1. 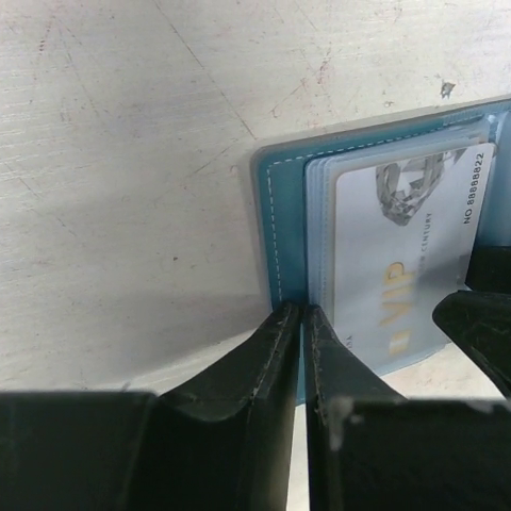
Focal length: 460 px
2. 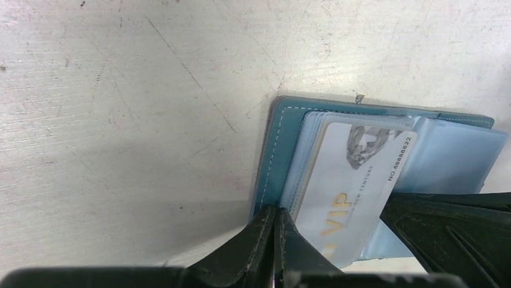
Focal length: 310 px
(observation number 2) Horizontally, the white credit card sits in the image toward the right.
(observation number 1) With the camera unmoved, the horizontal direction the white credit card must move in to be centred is left.
